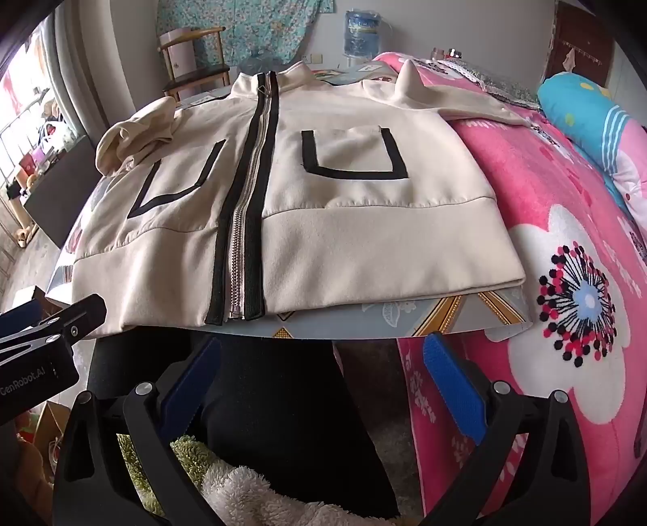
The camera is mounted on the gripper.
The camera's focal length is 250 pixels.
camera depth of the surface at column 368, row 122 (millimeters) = 302
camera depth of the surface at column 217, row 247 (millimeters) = 183
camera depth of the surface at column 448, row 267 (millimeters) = 172
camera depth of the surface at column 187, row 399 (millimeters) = 70
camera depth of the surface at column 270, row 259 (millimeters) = 177
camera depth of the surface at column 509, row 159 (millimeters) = 270
